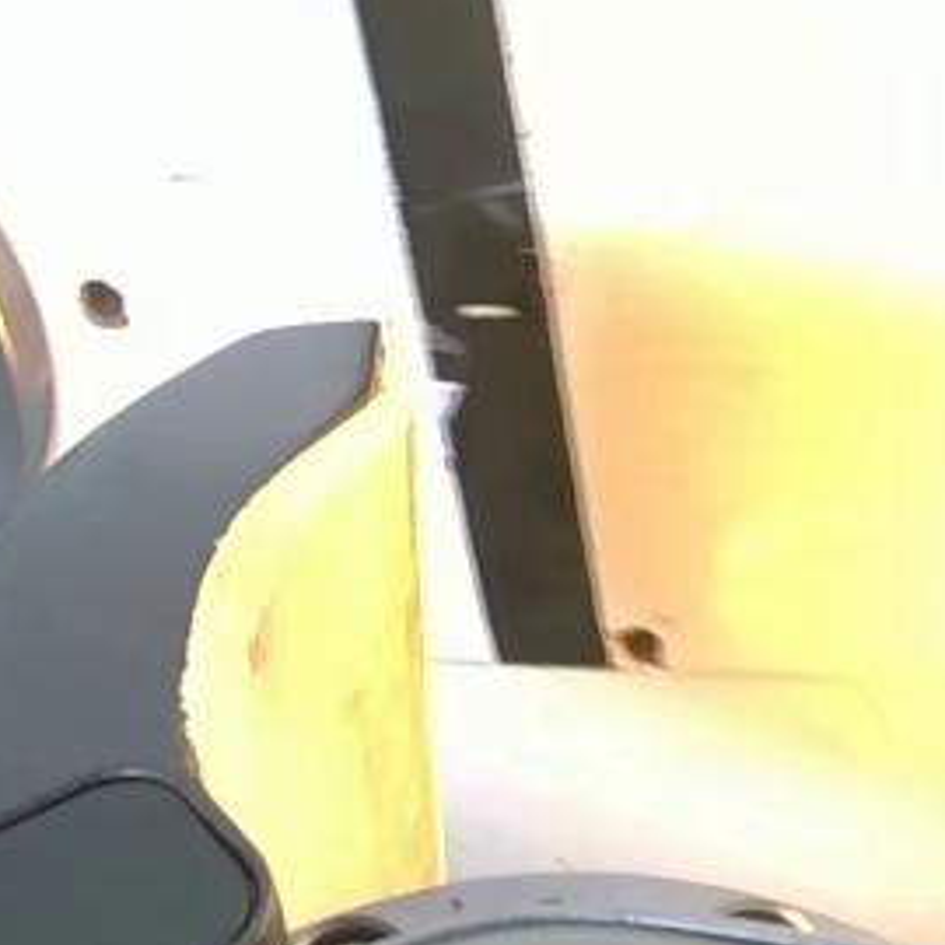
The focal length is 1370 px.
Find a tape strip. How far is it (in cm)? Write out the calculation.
Location: (463, 190)
Opposite edges: (396, 193), (523, 169)
Size in the image = sqrt((523 - 396)**2 + (193 - 169)**2) = 129 px
Actual size ~ 1.8 cm
Distance = focal length * actual size / size in the image = 1370 * 1.8 / 129 = 19.1 cm
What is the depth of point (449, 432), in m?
0.215
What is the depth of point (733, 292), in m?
0.188
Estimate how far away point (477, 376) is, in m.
0.207
